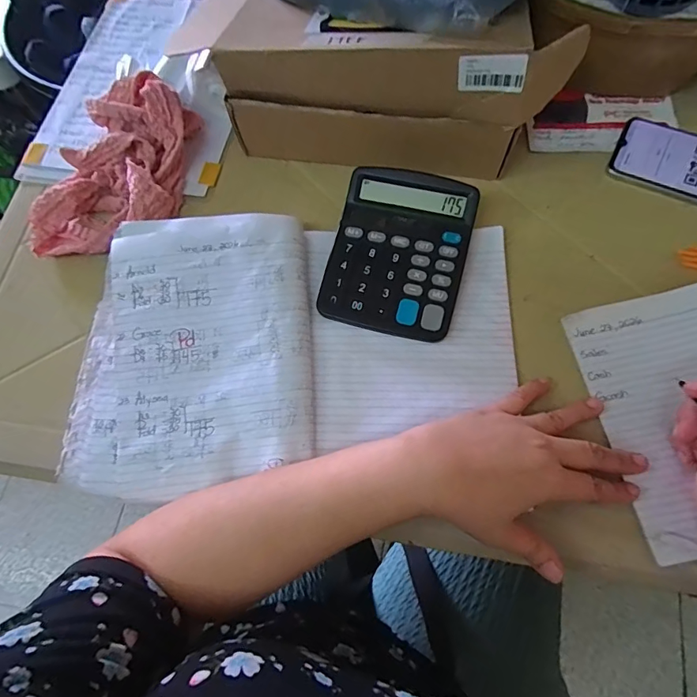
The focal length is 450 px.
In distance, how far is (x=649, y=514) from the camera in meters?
0.333

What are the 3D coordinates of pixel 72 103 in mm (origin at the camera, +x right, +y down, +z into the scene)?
(-316, -281, 519)

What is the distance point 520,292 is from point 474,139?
0.148 metres

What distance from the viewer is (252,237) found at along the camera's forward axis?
405 millimetres

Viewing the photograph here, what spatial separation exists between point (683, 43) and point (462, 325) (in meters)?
0.310

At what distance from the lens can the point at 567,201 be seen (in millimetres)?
435

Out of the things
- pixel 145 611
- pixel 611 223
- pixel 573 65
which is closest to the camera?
pixel 145 611

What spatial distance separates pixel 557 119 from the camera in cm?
46.8

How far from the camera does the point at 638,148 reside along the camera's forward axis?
1.439 feet

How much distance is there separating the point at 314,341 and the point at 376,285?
7.3 cm

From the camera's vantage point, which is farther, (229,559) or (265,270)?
(265,270)

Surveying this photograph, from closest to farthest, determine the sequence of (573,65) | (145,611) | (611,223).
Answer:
(145,611)
(573,65)
(611,223)

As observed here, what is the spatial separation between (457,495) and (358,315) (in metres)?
0.170

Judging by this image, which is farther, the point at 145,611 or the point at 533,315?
the point at 533,315

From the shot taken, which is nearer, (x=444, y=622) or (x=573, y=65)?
(x=573, y=65)

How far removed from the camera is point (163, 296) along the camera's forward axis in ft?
1.284

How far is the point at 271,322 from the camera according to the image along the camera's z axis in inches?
15.19

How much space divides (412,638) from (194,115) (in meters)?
0.570

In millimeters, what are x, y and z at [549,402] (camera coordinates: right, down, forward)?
(163, 44, 368)

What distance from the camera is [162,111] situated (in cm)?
44.2

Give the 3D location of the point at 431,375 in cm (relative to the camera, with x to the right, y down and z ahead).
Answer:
(7.0, 2.3, 38.2)

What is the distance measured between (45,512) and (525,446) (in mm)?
1133

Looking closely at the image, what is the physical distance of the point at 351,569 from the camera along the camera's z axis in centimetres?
55.8
